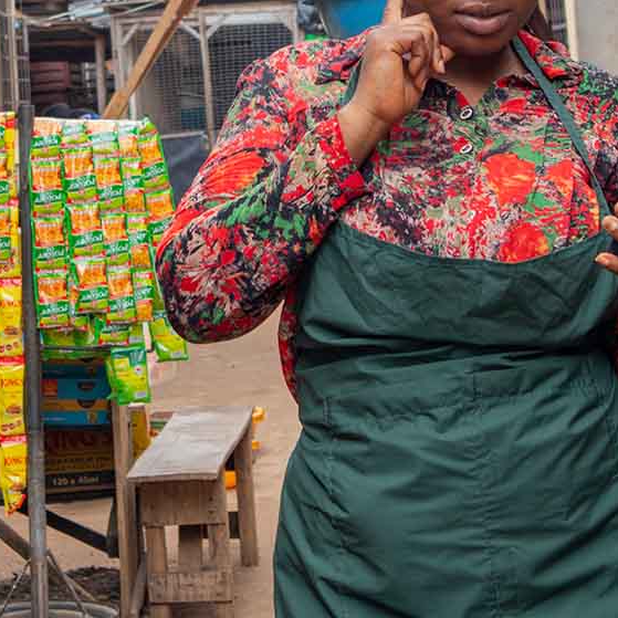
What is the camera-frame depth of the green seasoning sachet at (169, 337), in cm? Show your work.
Edges: (163, 315), (174, 361)
True size across the line of sight ≈ 16.6 cm
Size in pixels = sqrt((174 - 163)^2 + (361 - 315)^2) = 47 px
Focal length ≈ 1520 px
Depth = focal length * true size / size in pixels = 1520 * 16.6 / 47 = 536.9 cm
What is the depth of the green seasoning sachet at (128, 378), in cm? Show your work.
Edges: (128, 347), (128, 405)
True size across the line of sight ≈ 19.6 cm
Size in pixels = 405 - 347 = 58 px
Depth = focal length * true size / size in pixels = 1520 * 19.6 / 58 = 513.7 cm
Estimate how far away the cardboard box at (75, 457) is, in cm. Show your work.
Edges: (79, 427), (79, 496)
True size across the line of sight ≈ 24.9 cm
Size in pixels = 496 - 427 = 69 px
Depth = focal length * true size / size in pixels = 1520 * 24.9 / 69 = 548.5 cm
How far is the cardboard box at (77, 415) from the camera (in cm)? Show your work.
Edges: (42, 414), (110, 412)
True size across the line of sight ≈ 24.4 cm
Size in pixels = sqrt((110 - 42)^2 + (414 - 412)^2) = 68 px
Depth = focal length * true size / size in pixels = 1520 * 24.4 / 68 = 545.4 cm
